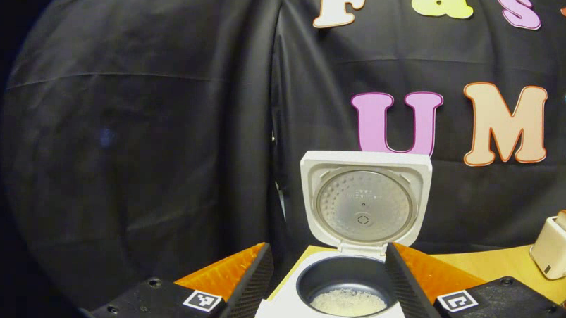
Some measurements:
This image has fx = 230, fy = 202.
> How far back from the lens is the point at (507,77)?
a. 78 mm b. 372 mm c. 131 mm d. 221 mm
b. 372 mm
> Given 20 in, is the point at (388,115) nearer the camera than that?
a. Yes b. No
b. No
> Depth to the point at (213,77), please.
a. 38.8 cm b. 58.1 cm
b. 58.1 cm
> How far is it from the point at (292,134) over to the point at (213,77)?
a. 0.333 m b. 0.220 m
a. 0.333 m
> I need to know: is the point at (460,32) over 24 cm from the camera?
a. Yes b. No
a. Yes
